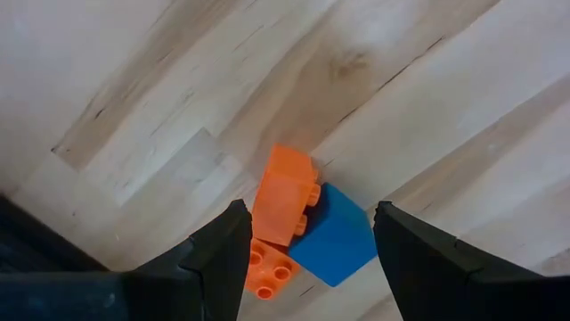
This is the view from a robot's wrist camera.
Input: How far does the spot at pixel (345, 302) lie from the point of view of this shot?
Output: 181 millimetres from the camera.
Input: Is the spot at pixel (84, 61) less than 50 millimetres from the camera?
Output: No.
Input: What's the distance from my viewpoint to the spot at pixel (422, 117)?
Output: Its depth is about 131 millimetres.
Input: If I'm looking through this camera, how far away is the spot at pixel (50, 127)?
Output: Estimated at 142 millimetres.
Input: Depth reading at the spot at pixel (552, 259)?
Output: 159 millimetres, roughly.
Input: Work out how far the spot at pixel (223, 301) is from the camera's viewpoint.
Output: Depth: 73 millimetres.
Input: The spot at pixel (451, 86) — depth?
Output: Somewhere near 125 millimetres.
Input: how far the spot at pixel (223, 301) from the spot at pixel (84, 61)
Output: roughly 123 millimetres
